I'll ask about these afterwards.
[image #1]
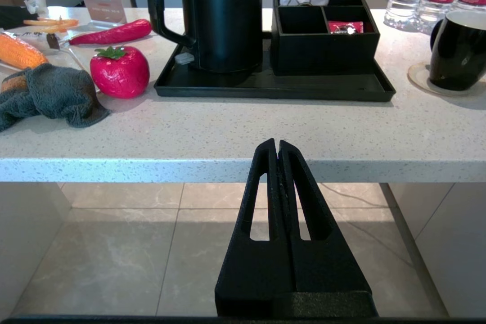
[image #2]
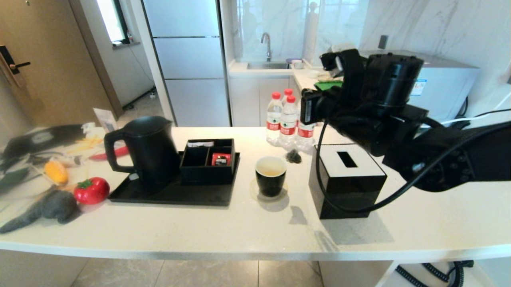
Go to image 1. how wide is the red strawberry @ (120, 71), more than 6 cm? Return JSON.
{"result": true}
